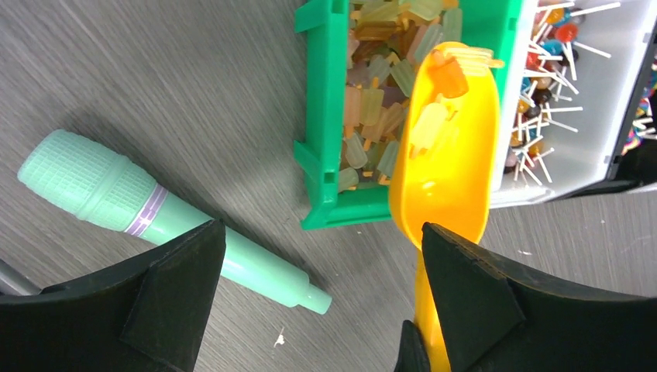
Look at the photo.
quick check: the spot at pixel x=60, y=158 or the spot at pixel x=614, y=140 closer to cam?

spot at pixel x=60, y=158

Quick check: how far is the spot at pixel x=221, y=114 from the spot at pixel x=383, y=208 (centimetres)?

13.6

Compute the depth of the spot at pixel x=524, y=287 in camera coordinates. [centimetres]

7.4

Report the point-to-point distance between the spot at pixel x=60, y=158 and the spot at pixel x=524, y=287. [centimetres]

22.0

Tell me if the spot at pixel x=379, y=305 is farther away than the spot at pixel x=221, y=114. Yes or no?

Yes

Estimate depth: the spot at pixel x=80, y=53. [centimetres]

20.0

